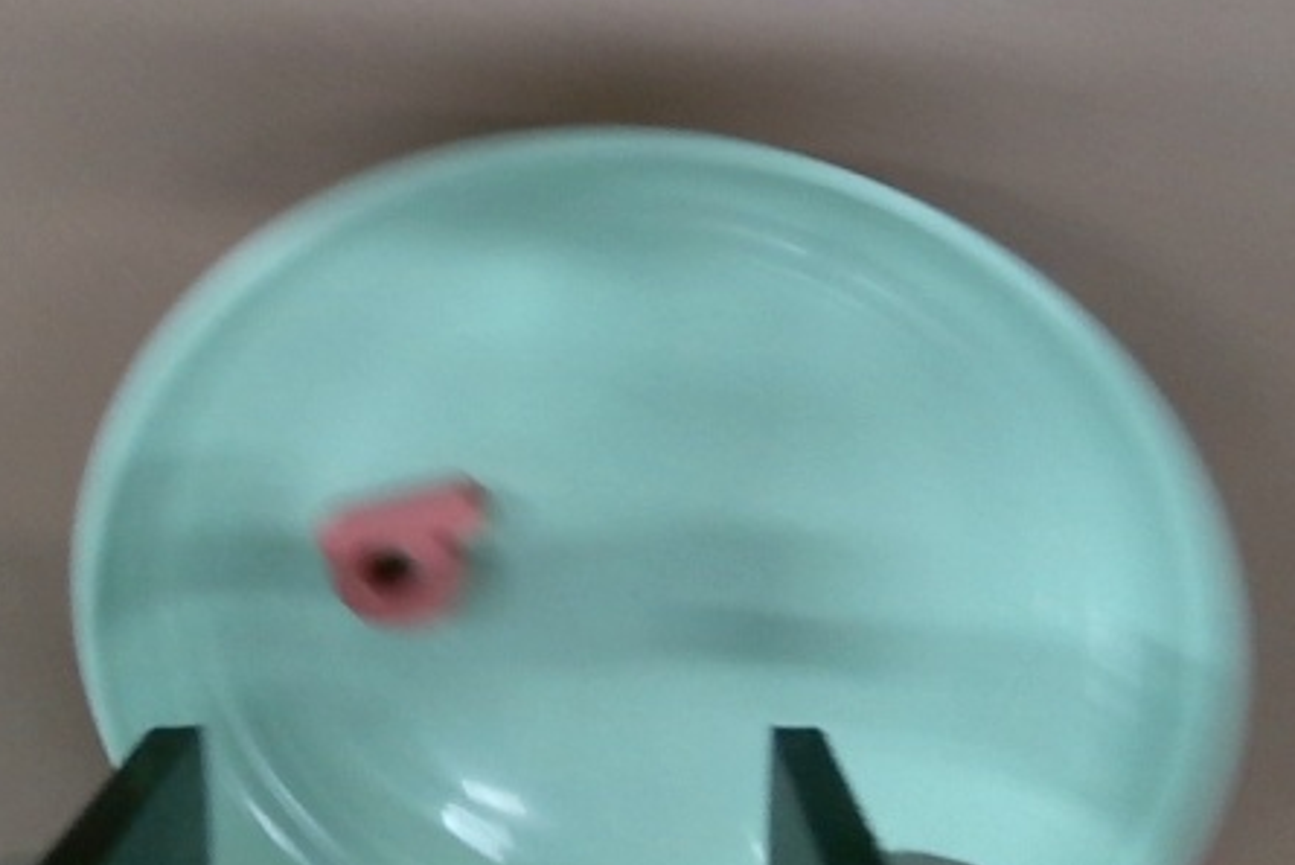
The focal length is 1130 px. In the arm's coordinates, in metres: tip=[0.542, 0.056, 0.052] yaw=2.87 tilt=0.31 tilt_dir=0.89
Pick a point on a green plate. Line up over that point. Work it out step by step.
Green plate: pixel (819, 470)
Going straight down, the gripper lands at: (537, 571)
Gap right in the picture ≈ 0.051 m
Gap up in the picture ≈ 0.022 m
Picture right, in the arm's axes = (cos(yaw), sin(yaw)) = (cos(2.87), sin(2.87)) = (-0.963, 0.268)
Picture up, in the arm's axes = (-sin(yaw), cos(yaw)) = (-0.268, -0.963)
Move = gap right * picture right + gap up * picture up = 0.051 * (-0.963, 0.268) + 0.022 * (-0.268, -0.963) = (-0.055, -0.008) m
Goal = tip + move = (0.542, 0.056) + (-0.055, -0.008) = (0.487, 0.048) m
Length of the move = sqrt((-0.055)^2 + (-0.008)^2) = 0.056 m
Lined up already (within 0.02 m)? 0.056 >= 0.02, so no
